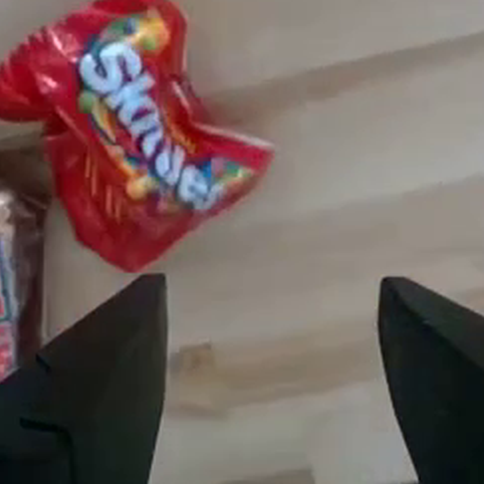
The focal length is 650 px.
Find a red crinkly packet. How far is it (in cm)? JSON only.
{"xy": [152, 168], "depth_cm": 17.1}
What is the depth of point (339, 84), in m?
0.187
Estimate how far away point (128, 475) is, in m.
0.078
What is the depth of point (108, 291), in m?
0.214
